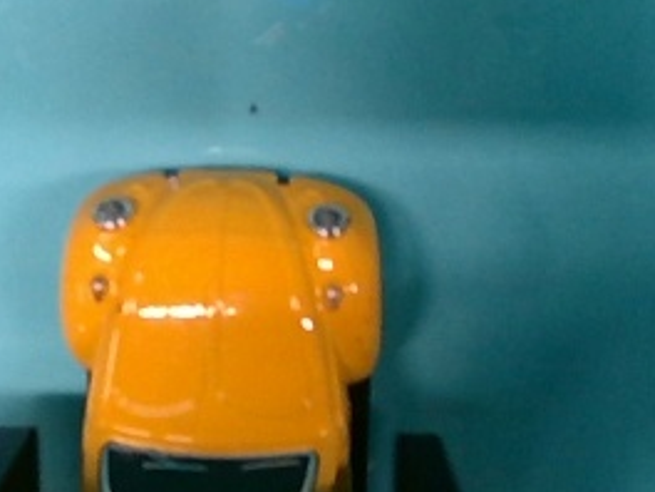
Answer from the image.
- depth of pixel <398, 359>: 0.168 metres.
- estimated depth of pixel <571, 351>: 0.167 metres.
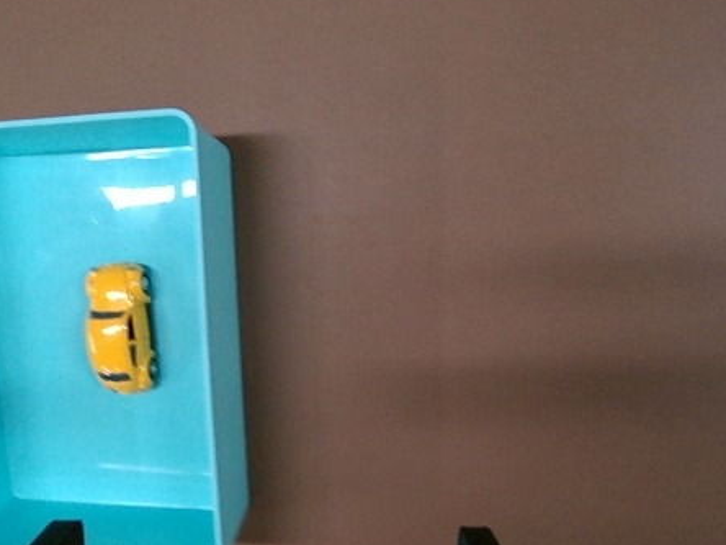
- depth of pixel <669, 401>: 0.473 metres.
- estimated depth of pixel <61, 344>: 0.515 metres.
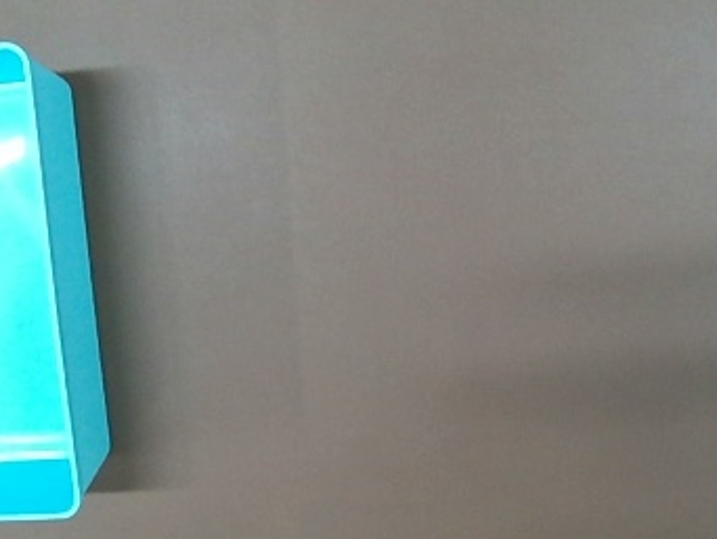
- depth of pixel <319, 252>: 0.631 metres.
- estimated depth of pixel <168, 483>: 0.651 metres.
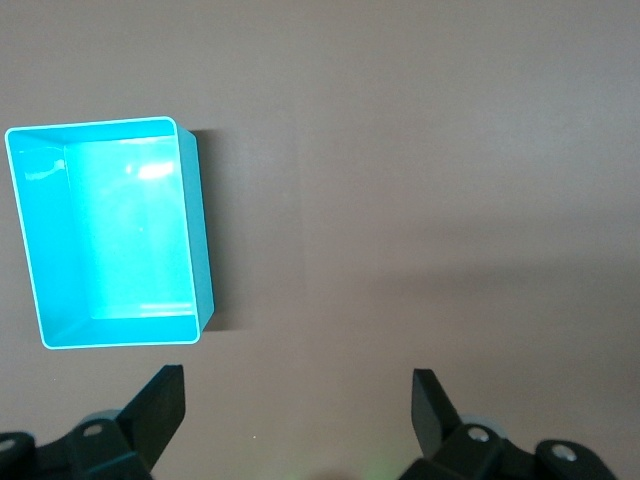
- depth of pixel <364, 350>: 0.661 metres.
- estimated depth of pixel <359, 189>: 0.620 metres.
